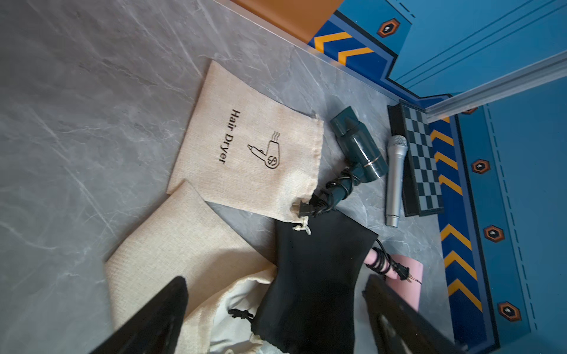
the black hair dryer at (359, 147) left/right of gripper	Right.
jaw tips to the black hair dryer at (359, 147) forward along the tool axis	13.4 in.
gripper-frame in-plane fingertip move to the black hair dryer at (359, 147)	Right: 6.9 in; down: 2.2 in.
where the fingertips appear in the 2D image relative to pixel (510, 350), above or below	Above.
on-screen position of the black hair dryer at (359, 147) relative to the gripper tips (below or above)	Above.
